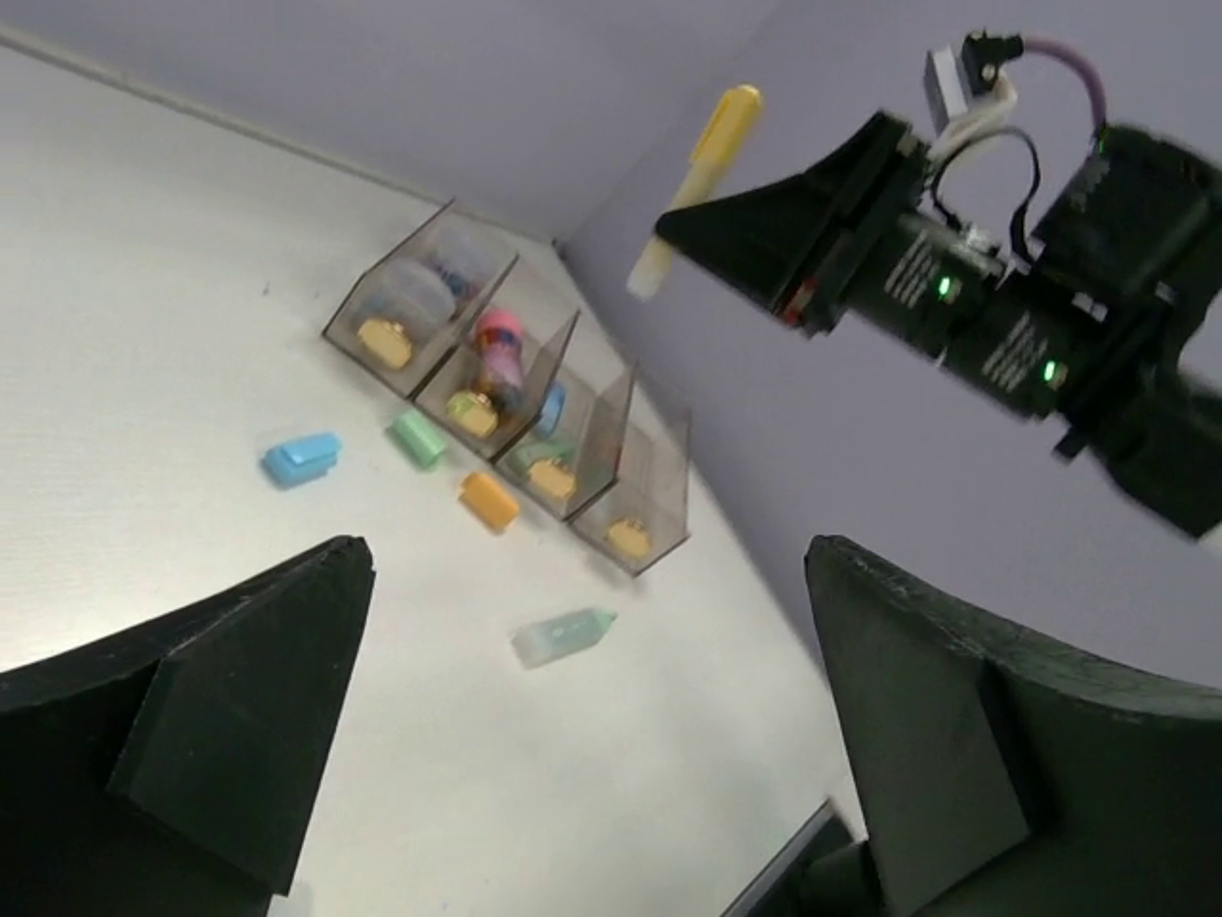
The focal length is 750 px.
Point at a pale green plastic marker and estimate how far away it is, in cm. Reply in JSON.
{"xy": [545, 640], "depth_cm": 49.8}
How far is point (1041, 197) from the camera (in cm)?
68.2
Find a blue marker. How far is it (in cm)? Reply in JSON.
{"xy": [294, 463], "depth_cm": 42.6}
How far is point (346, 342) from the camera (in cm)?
53.6
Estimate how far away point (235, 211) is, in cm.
55.3
